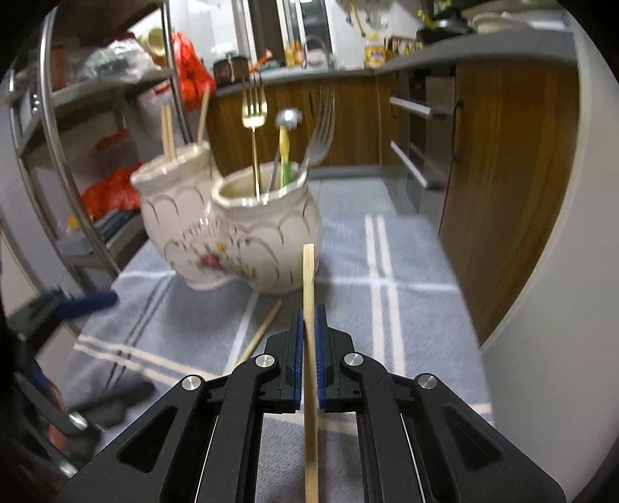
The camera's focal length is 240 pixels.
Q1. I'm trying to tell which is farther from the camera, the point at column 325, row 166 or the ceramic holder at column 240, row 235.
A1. It's the point at column 325, row 166.

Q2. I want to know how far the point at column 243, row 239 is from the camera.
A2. 17.2 cm, roughly.

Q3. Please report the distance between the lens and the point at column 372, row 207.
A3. It's 130.2 cm away.

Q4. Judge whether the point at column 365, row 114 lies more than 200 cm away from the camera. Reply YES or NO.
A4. NO.

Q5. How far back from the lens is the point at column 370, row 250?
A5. Approximately 24.4 cm.

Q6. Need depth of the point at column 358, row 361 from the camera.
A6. Maybe 7.7 cm.

